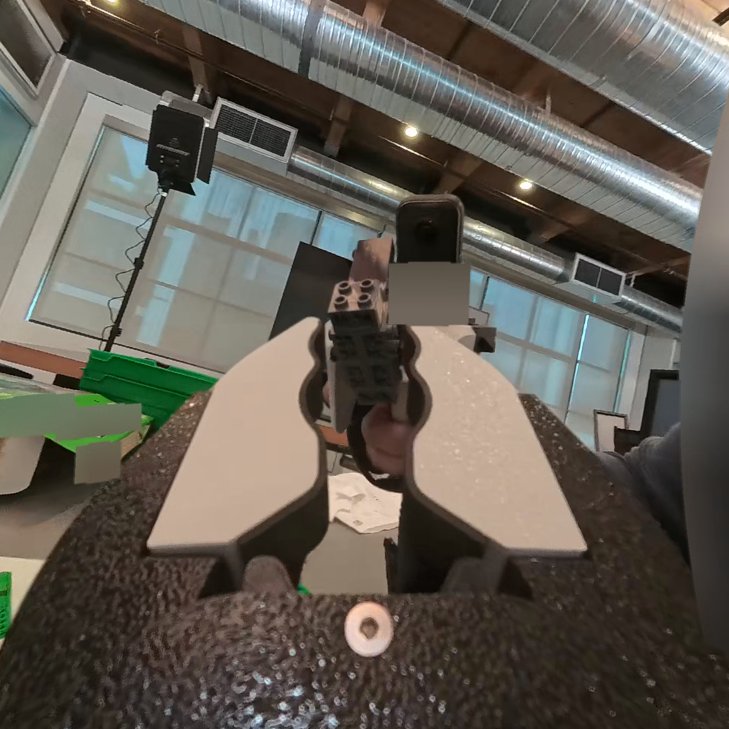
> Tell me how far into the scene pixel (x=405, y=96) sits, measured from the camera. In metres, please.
The camera is 2.42m from pixel (x=405, y=96).
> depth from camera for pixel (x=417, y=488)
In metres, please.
0.07m or so.
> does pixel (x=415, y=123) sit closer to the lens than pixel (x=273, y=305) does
Yes.
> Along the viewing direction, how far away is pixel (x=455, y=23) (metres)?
I'd estimate 2.63m.
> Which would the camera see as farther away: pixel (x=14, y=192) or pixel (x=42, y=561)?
I think pixel (x=14, y=192).
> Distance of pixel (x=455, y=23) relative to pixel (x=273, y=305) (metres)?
The distance is about 2.82m.
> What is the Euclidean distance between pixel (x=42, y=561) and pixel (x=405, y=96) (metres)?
2.84m or so.
